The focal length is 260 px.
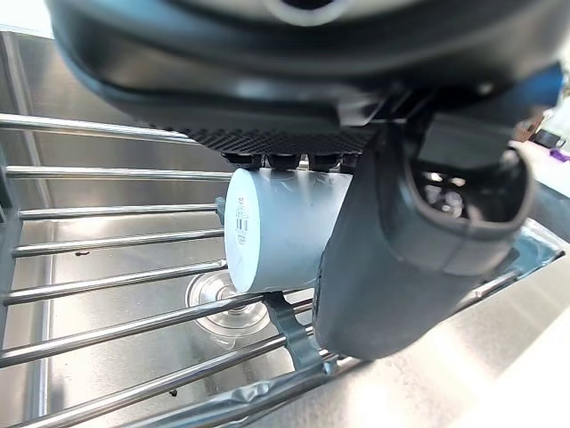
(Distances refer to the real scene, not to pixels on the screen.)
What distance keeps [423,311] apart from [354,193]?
3.2 cm

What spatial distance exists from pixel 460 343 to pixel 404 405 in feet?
0.137

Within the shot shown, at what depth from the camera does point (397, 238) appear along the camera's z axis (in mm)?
51

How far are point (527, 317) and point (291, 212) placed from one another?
130 millimetres

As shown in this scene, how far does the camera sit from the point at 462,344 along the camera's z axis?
0.376 ft

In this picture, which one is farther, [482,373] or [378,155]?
[482,373]

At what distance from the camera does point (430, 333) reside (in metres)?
0.125

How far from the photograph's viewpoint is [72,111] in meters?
0.272

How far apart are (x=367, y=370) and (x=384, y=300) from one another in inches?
2.31

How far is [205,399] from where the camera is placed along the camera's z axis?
0.296 feet

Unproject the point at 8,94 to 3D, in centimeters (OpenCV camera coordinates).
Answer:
(-24.7, -11.4, 22.3)

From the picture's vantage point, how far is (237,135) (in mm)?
64

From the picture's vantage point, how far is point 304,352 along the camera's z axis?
11.1cm

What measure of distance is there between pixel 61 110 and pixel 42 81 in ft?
0.091

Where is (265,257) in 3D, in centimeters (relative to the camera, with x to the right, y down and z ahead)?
(-1.1, 1.1, 9.9)

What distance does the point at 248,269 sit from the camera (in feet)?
0.343

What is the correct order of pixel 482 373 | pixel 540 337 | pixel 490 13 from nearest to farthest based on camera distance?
pixel 490 13 → pixel 482 373 → pixel 540 337

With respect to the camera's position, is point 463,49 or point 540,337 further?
point 540,337

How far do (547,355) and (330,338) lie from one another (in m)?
0.101

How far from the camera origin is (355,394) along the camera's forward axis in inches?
3.82

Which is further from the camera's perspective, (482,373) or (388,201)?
(482,373)

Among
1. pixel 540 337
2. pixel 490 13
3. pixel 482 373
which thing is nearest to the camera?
pixel 490 13

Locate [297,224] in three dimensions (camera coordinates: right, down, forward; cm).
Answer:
(0.1, -0.1, 10.4)
